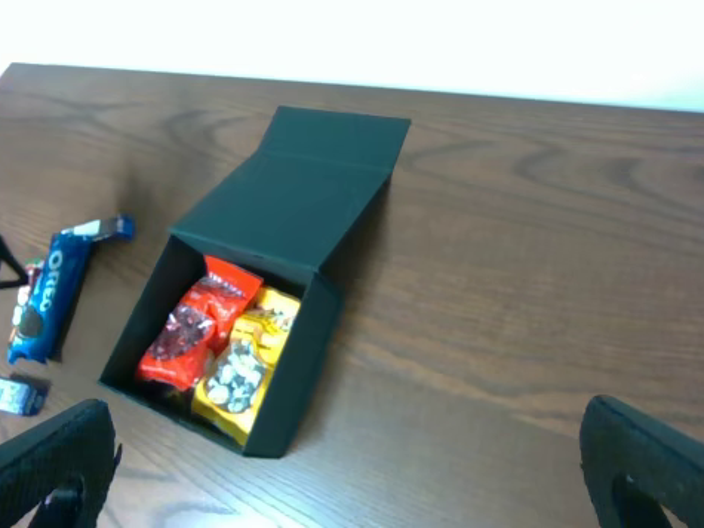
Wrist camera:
- How far are the pincers' tips from the small packet at [191, 340]? Tell me briefly.
- It measures 44.0 centimetres.
